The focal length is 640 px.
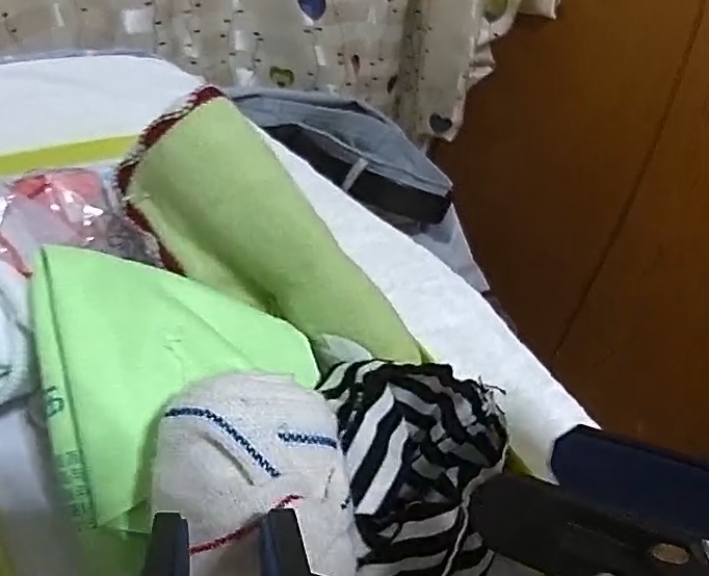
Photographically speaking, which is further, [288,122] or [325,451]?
[288,122]

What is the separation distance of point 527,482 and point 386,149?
0.688 m

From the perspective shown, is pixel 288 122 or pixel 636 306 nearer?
pixel 288 122

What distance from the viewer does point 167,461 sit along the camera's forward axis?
12.6cm

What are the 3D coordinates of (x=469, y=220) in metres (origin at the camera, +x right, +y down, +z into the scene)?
(0.207, -0.121, 1.135)

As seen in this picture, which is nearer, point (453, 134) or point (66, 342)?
point (66, 342)

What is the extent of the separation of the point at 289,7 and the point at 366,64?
0.585ft

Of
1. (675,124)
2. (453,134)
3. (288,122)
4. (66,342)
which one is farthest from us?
(453,134)

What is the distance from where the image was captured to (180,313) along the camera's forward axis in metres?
0.169

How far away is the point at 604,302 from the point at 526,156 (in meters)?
0.260

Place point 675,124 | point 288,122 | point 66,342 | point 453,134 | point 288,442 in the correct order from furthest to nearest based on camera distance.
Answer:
point 453,134 → point 675,124 → point 288,122 → point 66,342 → point 288,442

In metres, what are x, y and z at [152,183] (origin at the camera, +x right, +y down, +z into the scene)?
(-0.059, -0.032, 0.184)

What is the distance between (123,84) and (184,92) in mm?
48

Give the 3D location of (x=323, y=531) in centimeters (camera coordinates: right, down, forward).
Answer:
(-0.5, 4.9, 12.2)

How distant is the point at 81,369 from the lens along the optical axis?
0.151 metres

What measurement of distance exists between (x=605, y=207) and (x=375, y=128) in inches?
15.30

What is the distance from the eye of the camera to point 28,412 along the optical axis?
190mm

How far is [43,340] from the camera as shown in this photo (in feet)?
0.513

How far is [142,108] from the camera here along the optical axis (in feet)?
1.401

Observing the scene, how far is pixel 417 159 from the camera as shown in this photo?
77.3 centimetres

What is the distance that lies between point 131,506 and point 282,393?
45 millimetres

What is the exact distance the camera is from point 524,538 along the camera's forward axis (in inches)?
4.96

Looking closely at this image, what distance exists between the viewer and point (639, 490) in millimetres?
150
